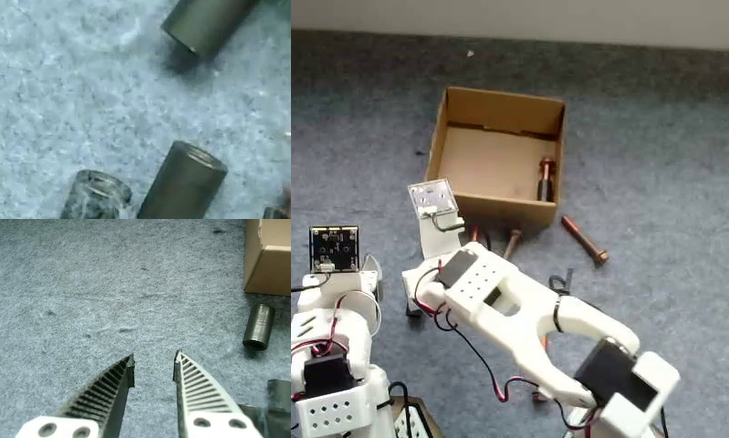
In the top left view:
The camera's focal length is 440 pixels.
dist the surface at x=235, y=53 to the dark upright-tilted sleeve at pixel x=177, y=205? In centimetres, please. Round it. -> 5
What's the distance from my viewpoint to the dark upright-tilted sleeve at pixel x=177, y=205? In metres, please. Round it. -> 0.12
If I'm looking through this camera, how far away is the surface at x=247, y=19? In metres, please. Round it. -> 0.13
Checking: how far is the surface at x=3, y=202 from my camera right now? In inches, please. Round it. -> 6
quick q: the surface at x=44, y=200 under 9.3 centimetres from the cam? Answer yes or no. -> No
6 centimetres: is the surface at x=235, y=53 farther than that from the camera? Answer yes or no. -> Yes
